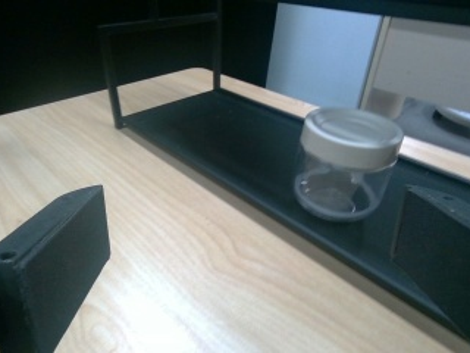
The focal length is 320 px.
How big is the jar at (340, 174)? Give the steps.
Physical span: about 10.4 cm
Edges: (328, 220), (359, 110)
Apparent span = sqrt((359 - 328)^2 + (220 - 110)^2) = 114 px
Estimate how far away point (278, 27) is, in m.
1.703
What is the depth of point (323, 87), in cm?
166.9
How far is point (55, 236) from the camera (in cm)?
6.3
